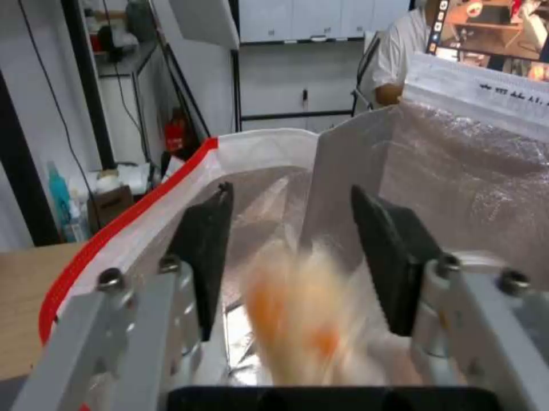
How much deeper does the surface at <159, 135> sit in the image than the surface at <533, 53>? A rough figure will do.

~1.3 meters.

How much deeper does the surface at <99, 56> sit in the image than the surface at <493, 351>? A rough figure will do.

~1.6 meters.

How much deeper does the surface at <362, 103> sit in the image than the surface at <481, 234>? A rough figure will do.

~1.7 meters.

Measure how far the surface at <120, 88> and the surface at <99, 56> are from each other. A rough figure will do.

~0.3 meters.

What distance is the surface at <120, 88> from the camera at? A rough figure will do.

~1.5 meters.

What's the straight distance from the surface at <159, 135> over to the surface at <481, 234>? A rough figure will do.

~2.2 meters.

